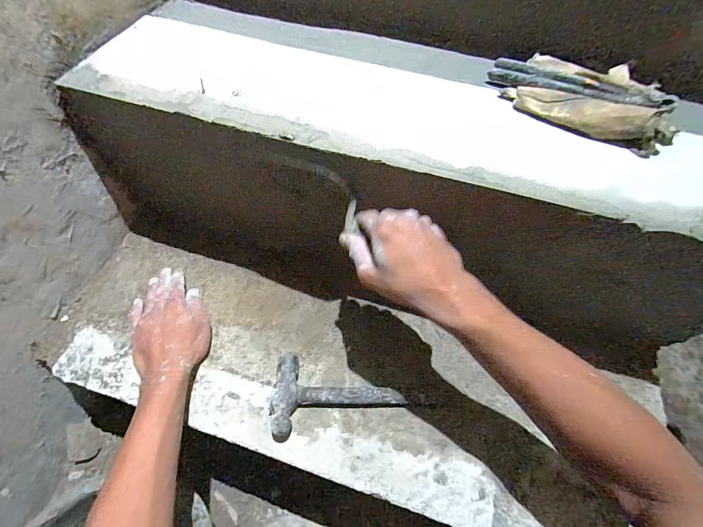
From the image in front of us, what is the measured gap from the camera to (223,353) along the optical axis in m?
0.48

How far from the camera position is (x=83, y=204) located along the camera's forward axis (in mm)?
484

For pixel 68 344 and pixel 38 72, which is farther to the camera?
pixel 68 344

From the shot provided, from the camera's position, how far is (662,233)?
1.088 feet

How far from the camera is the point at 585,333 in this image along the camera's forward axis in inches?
18.59

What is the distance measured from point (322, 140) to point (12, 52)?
34.4cm

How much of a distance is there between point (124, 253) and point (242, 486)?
442mm

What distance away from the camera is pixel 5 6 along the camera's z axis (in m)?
0.35

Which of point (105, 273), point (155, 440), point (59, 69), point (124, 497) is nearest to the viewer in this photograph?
point (124, 497)

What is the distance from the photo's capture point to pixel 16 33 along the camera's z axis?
1.185 ft

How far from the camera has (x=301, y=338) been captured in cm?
49.7

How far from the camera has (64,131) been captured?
43.7 centimetres

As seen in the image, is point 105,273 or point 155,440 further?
point 105,273

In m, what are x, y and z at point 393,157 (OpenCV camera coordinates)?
(0.046, -0.115, 0.366)

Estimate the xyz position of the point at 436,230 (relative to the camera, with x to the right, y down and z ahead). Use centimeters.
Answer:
(9.1, -3.5, 35.7)

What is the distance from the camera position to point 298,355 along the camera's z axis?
48.4 centimetres

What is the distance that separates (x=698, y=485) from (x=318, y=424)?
356 millimetres

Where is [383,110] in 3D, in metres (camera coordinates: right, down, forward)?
(0.042, -0.202, 0.443)

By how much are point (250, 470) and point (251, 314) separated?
11.54 inches

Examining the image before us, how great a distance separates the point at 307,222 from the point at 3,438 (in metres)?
0.51

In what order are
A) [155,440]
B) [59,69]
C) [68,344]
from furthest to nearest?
[68,344]
[59,69]
[155,440]

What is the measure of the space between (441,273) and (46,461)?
2.193 ft

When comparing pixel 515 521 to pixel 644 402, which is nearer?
pixel 515 521
